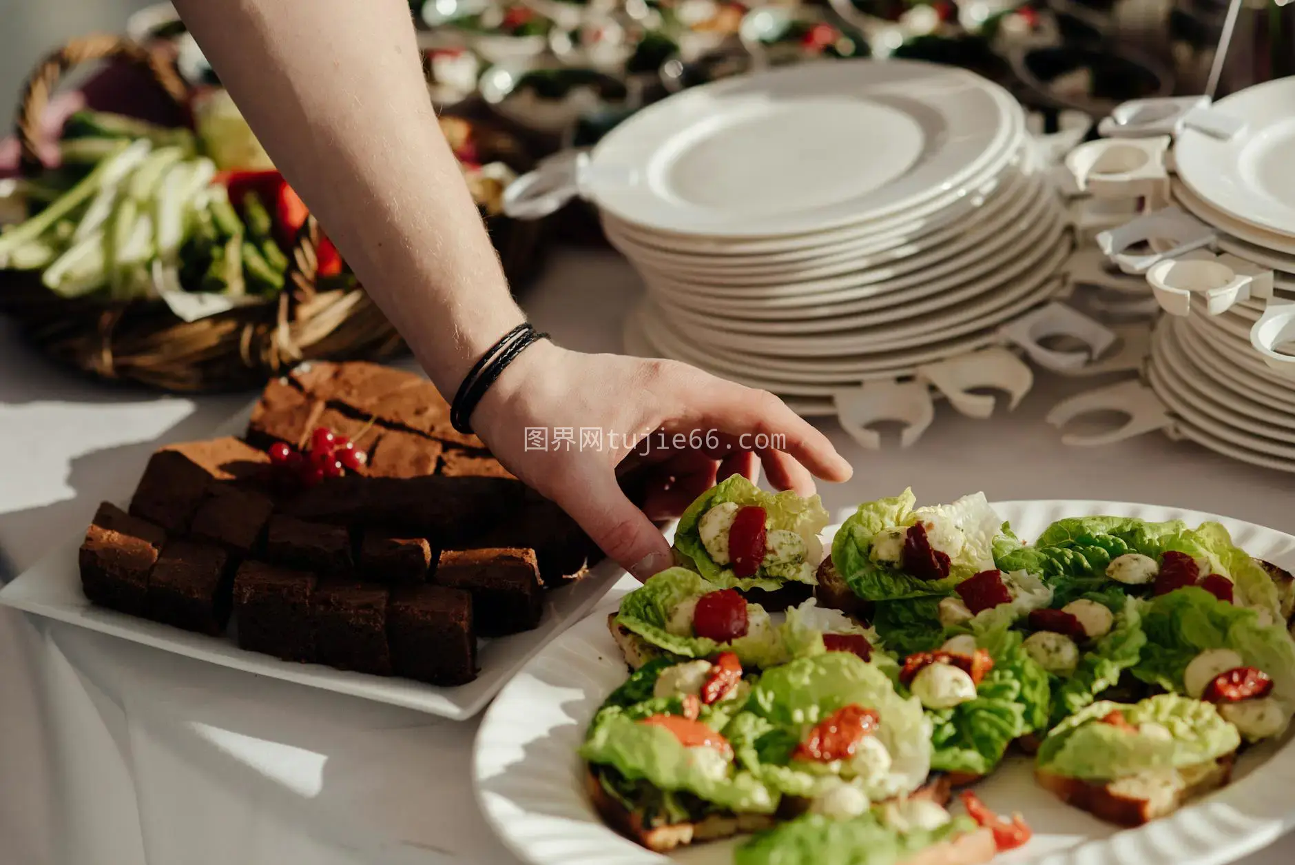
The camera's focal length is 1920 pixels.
Range to the roasted red pepper piece at x=838, y=735 (centimetres)? -> 70.4cm
depth of the black braided bracelet
I need it in centimetres. -> 85.9cm
